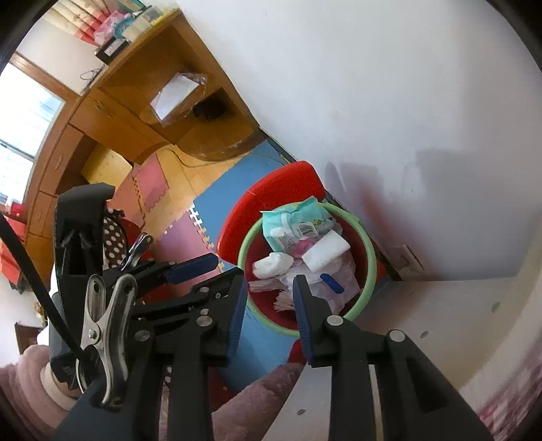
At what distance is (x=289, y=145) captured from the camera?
29.85 inches

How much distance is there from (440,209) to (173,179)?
139.8 cm

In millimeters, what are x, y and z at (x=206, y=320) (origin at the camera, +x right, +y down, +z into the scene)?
(-27, 38, 77)

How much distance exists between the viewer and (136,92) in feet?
2.37

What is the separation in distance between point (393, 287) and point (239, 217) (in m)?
0.50

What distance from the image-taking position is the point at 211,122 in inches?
43.25

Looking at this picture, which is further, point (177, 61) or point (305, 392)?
point (177, 61)

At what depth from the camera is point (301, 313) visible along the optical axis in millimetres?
93

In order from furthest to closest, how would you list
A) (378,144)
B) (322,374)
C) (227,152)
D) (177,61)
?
(227,152) > (177,61) > (322,374) > (378,144)

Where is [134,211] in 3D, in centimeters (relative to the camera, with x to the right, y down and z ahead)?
(-103.9, -12.0, 134.3)

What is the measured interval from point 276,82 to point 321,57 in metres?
0.21

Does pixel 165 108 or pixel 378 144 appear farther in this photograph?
pixel 165 108

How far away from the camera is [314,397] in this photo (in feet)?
0.85

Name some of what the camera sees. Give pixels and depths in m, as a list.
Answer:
- wooden desk (129, 102): 0.749 m

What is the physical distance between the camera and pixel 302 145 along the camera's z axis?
60.5cm

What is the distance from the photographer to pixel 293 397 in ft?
0.99

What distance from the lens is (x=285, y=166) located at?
424mm

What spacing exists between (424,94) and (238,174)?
103.6cm
